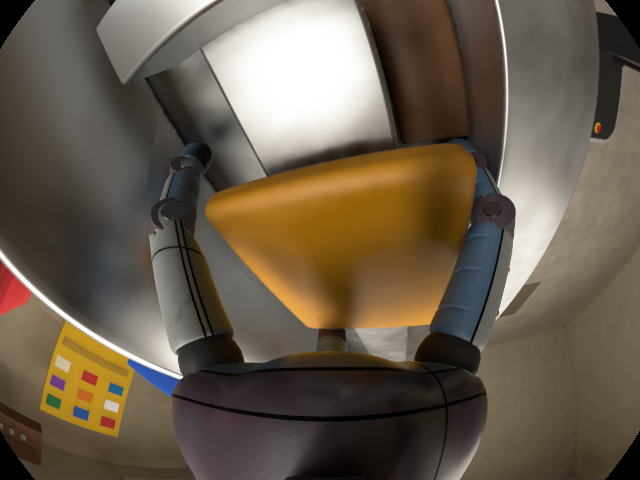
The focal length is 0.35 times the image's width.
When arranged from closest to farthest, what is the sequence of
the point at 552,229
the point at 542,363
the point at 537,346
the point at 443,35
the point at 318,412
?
the point at 318,412, the point at 443,35, the point at 552,229, the point at 542,363, the point at 537,346

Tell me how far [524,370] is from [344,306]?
4.995 metres

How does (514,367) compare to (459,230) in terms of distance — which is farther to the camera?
(514,367)

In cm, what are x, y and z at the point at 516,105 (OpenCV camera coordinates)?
(7.2, -4.9, 4.9)

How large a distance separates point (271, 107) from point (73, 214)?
0.099m

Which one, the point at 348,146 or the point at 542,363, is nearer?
the point at 348,146

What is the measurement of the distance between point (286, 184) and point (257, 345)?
0.163 meters

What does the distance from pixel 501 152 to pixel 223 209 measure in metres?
0.109

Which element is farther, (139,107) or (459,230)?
(139,107)

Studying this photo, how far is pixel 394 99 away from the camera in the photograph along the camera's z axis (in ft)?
0.286

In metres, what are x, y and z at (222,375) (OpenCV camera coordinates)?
(-0.020, 0.028, 0.038)

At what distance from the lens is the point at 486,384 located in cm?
261.6

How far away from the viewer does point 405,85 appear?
0.264 ft

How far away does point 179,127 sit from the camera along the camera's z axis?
0.116 meters

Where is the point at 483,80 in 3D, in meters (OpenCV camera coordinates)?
(0.067, -0.065, 0.058)

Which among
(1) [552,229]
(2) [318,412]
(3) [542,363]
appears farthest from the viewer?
(3) [542,363]

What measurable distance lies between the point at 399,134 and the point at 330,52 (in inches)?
2.67

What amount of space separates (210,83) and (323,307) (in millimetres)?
140

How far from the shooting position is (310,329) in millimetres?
285

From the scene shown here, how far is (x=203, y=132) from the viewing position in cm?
11.9

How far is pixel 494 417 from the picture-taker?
2133 mm

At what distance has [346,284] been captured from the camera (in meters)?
0.092

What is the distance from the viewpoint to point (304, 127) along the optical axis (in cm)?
6.5
